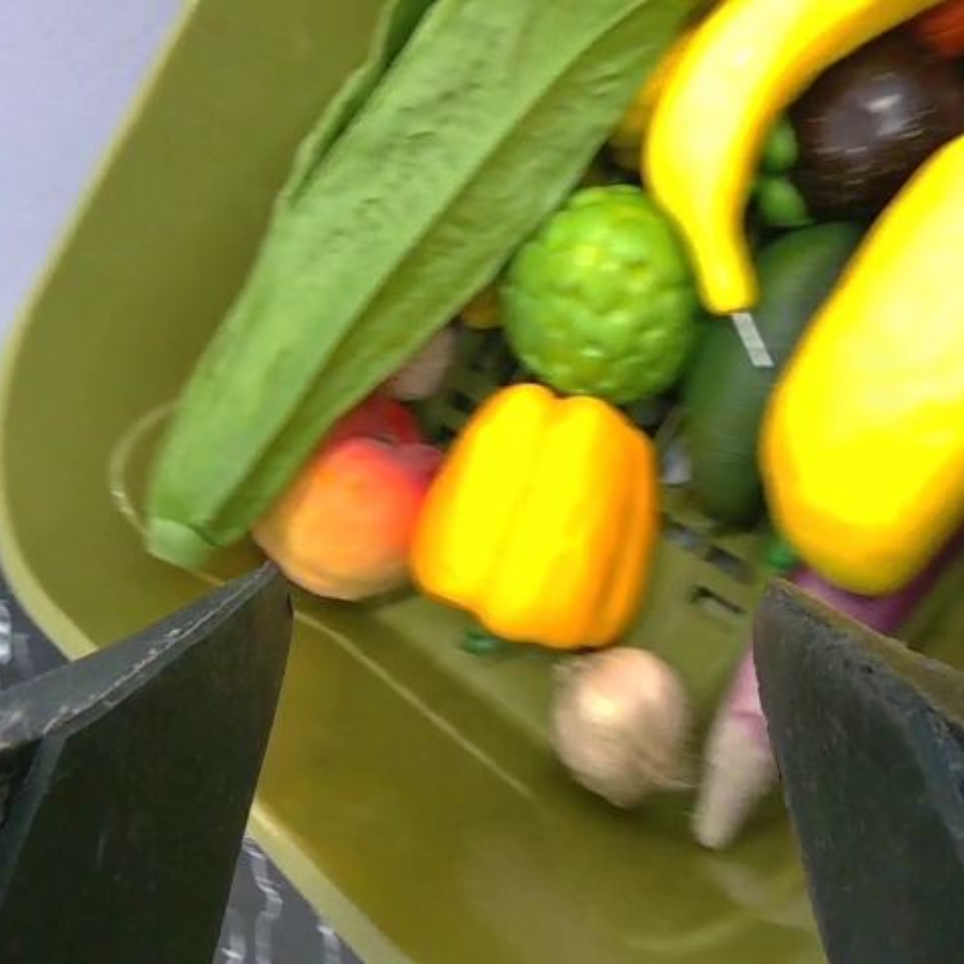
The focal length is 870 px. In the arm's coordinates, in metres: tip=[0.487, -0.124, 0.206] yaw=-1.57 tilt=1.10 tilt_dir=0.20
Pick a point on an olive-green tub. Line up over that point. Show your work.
Olive-green tub: at (428, 828)
Where the gripper would land: (709, 631)
Error right in the picture ≈ -0.056 m
Error up in the picture ≈ -0.053 m
Picture right, in the arm's axes = (cos(yaw), sin(yaw)) = (cos(-1.57), sin(-1.57)) = (0.001, -1.000)
Picture up, in the arm's axes = (-sin(yaw), cos(yaw)) = (1.000, 0.001)
Move = error right · picture right + error up · picture up = -0.056 · (0.001, -1.000) + (-0.053) · (1.000, 0.001) = (-0.053, 0.056) m
Target = tip + move = (0.487, -0.124) + (-0.053, 0.056) = (0.434, -0.068) m
Distance to move = √((-0.053)² + 0.056²) = 0.077 m
Lined up already (within 0.02 m)? 0.077 ≥ 0.02, so no
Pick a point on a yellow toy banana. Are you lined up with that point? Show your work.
Yellow toy banana: at (766, 41)
Where the gripper would land: (709, 631)
Error right in the picture ≈ 0.040 m
Error up in the picture ≈ 0.161 m
Picture right, in the arm's axes = (cos(yaw), sin(yaw)) = (cos(-1.57), sin(-1.57)) = (0.001, -1.000)
Picture up, in the arm's axes = (-sin(yaw), cos(yaw)) = (1.000, 0.001)
Move = error right · picture right + error up · picture up = 0.040 · (0.001, -1.000) + 0.161 · (1.000, 0.001) = (0.161, -0.040) m
Target = tip + move = (0.487, -0.124) + (0.161, -0.040) = (0.648, -0.164) m
Distance to move = √(0.161² + (-0.040)²) = 0.166 m
Lined up (within 0.02 m)? 0.166 ≥ 0.02, so no
